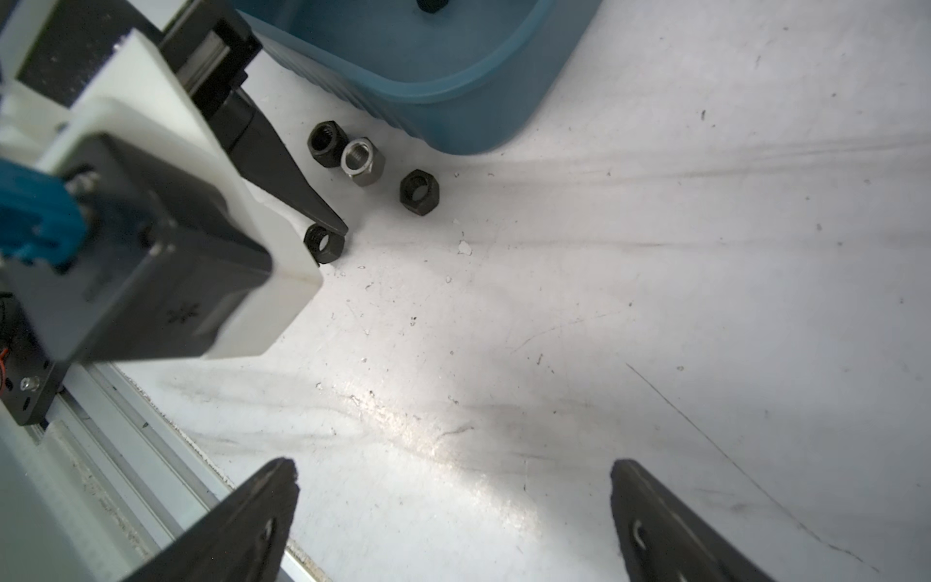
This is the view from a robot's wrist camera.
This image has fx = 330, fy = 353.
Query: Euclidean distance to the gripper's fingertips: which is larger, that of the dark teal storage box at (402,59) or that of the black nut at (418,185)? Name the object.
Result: The dark teal storage box
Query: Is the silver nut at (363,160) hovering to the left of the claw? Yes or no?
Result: Yes
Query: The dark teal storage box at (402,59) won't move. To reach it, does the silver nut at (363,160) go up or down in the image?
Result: Up
